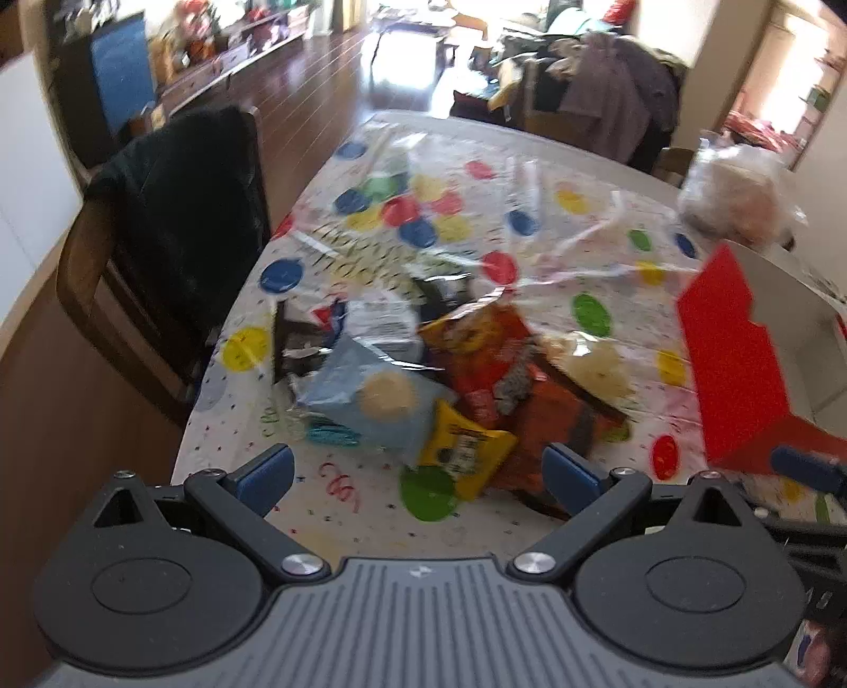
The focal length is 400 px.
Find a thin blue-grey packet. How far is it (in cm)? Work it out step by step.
Pixel: (371, 392)
Edge pixels: (323, 364), (433, 423)
Size in pixels = sqrt((433 - 323)**2 + (423 - 364)**2) = 125 px
True size ~ 8.2 cm
Distance from the camera = focal length * true size / size in pixels = 400 * 8.2 / 125 = 26.2 cm
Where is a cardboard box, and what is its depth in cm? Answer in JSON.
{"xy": [751, 388], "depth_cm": 25.1}
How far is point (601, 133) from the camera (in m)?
1.574
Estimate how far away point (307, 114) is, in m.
2.146
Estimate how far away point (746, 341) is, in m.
0.268
